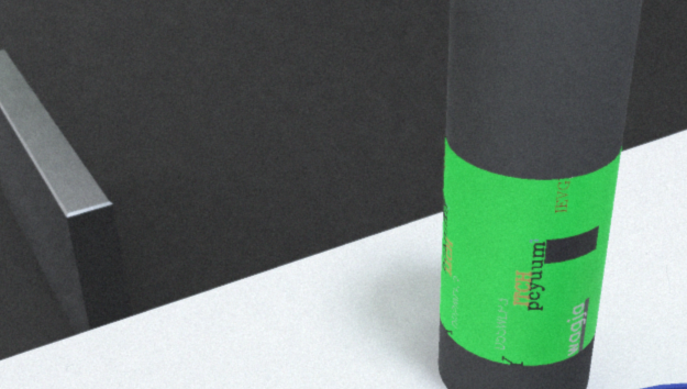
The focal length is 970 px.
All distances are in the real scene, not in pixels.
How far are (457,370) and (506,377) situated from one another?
31 mm

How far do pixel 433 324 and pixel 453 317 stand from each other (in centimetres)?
8.3

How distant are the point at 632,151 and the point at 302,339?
1.155 feet

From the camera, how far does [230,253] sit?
2.153 meters

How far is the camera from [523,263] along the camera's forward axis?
1.604 feet

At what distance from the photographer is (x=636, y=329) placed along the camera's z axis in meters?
0.609

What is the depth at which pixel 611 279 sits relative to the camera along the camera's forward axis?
0.654 meters

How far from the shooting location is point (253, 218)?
2276 mm

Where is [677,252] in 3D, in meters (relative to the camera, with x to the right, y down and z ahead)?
(0.231, 0.040, 0.680)

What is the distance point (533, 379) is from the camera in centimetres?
52.8

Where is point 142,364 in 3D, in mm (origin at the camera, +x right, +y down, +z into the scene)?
(-123, 104, 590)

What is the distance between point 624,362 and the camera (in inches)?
22.96

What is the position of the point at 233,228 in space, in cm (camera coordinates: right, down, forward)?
(-25.5, 7.8, 224.2)

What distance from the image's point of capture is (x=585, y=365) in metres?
0.545

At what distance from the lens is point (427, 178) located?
7.920 ft
